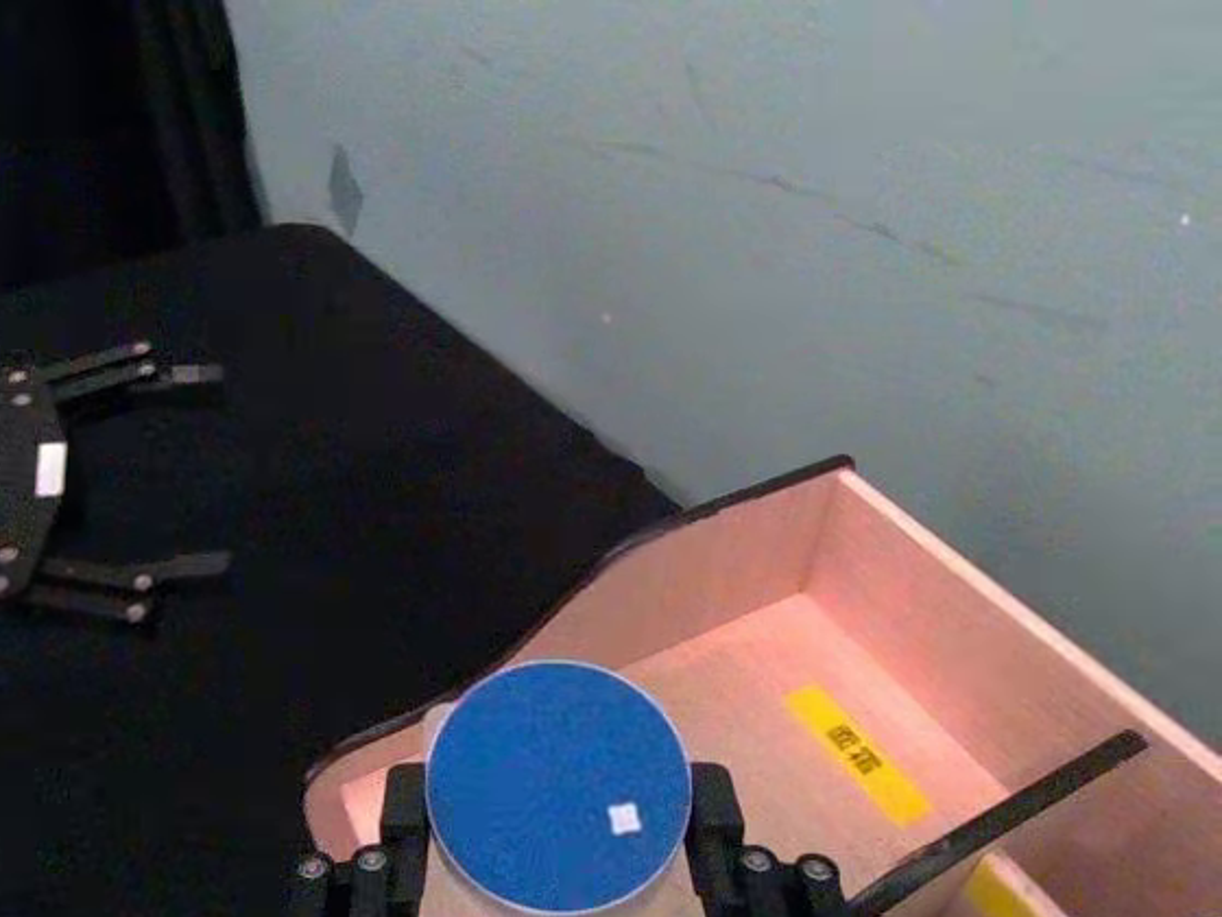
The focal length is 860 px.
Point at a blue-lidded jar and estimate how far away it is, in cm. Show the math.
Pixel: (557, 789)
Opposite edges: (433, 827), (689, 807)
Size in pixels = sqrt((689 - 433)**2 + (827 - 807)**2) = 257 px
Real size ~ 4.4 cm
Depth = focal length * real size / size in pixels = 860 * 4.4 / 257 = 14.7 cm
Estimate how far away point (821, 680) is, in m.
0.276
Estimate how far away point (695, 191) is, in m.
0.375
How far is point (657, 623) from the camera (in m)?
0.275
